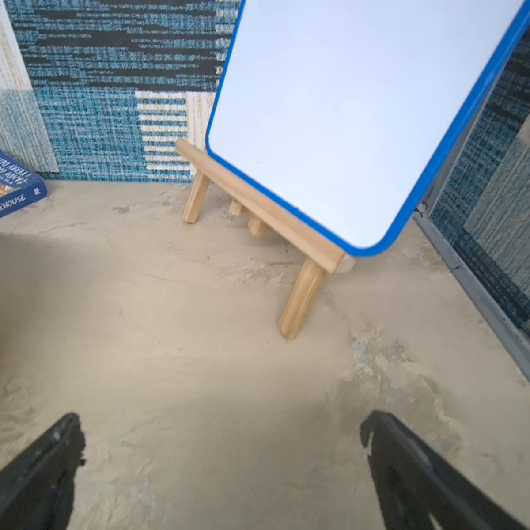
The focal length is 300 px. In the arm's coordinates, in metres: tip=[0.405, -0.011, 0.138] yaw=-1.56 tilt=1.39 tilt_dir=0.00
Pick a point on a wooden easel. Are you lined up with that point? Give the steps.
Wooden easel: pixel (327, 260)
Spot straight below the gripper: below the image
Error right in the image ≈ 0.062 m
Error up in the image ≈ 0.105 m
Image right, in the arm's axes = (cos(yaw), sin(yaw)) = (cos(-1.56), sin(-1.56)) = (0.011, -1.000)
Image up, in the arm's axes = (-sin(yaw), cos(yaw)) = (1.000, 0.011)
Move = error right × image right + error up × image up = 0.062 × (0.011, -1.000) + 0.105 × (1.000, 0.011) = (0.106, -0.061) m
Goal = tip + move = (0.405, -0.011) + (0.106, -0.061) = (0.511, -0.072) m
Length of the move = √(0.106² + (-0.061)²) = 0.122 m
Lined up (within 0.02 m)? 0.122 ≥ 0.02, so no
